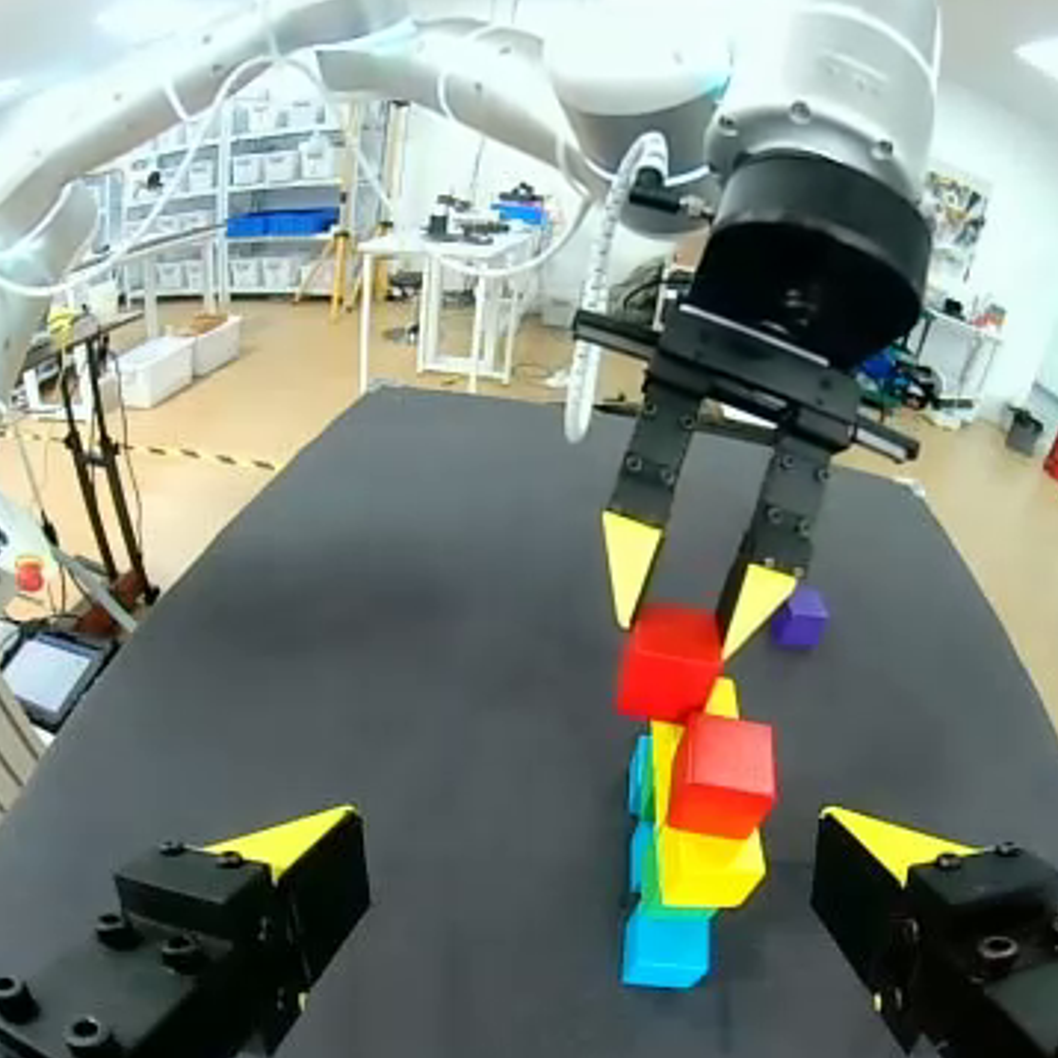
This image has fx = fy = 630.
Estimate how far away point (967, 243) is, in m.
3.268
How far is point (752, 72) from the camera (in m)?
0.185
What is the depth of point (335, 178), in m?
3.037
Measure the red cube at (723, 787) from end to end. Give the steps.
Real span ≈ 4.0 cm
Edges: (715, 836), (735, 719)
Span in the image = sqrt((735 - 715)^2 + (836 - 719)^2) = 119 px
